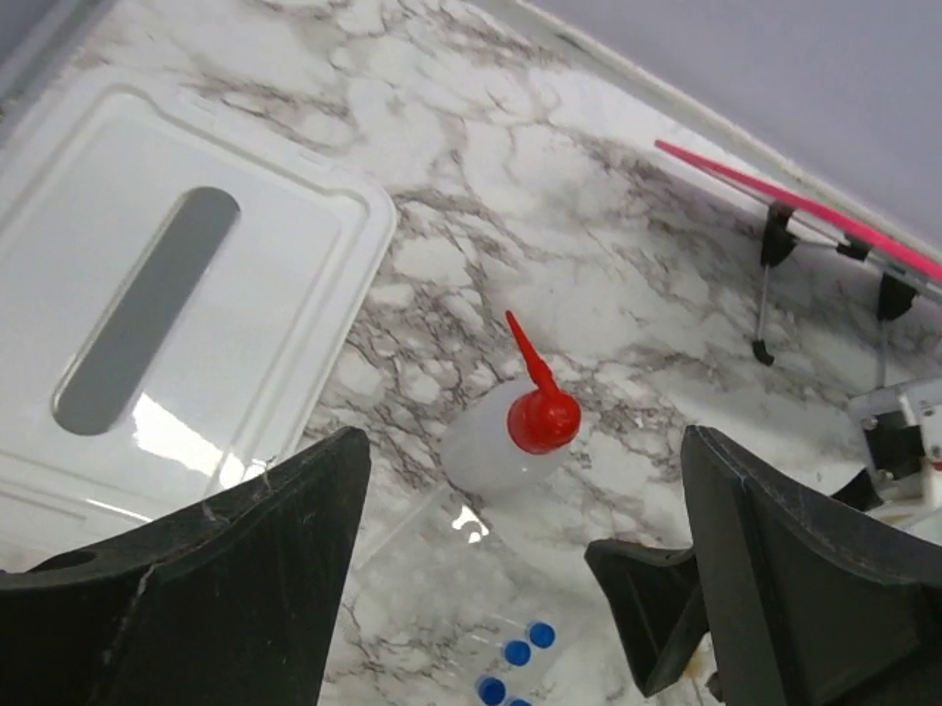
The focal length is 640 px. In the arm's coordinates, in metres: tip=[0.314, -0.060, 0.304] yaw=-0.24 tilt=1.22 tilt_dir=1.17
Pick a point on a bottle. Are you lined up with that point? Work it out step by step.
Bottle: pixel (496, 449)
Spot straight below the gripper: (362, 521)
Offset right in the image ≈ 0.055 m
Offset up in the image ≈ 0.034 m
Image right, in the arm's axes = (cos(yaw), sin(yaw)) = (cos(-0.24), sin(-0.24)) = (0.971, -0.238)
Image up, in the arm's axes = (-sin(yaw), cos(yaw)) = (0.238, 0.971)
Move = offset right * image right + offset up * image up = 0.055 * (0.971, -0.238) + 0.034 * (0.238, 0.971) = (0.061, 0.020) m
Target = tip + move = (0.314, -0.060) + (0.061, 0.020) = (0.375, -0.040) m
Length of the move = sqrt(0.061^2 + 0.020^2) = 0.064 m
Lined up (within 0.02 m)? 0.064 >= 0.02, so no
